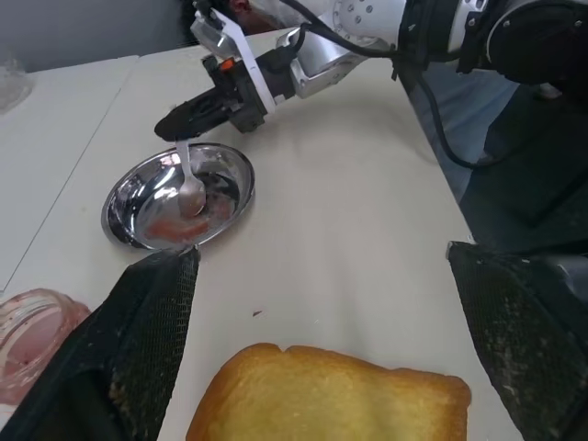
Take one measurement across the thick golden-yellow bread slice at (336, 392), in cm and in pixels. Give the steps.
Real size: about 14.4 cm
Endpoints: (206, 392), (469, 392)
Size in pixels = 469 - 206 = 263 px
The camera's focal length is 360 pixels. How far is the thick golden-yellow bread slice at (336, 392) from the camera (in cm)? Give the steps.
Depth = focal length * real size / size in pixels = 360 * 14.4 / 263 = 19.7 cm
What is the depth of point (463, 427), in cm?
17.8
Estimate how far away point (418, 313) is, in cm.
23.6
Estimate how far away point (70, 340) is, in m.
0.061
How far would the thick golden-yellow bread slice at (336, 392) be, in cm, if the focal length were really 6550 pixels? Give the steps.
Depth = focal length * real size / size in pixels = 6550 * 14.4 / 263 = 358.6 cm
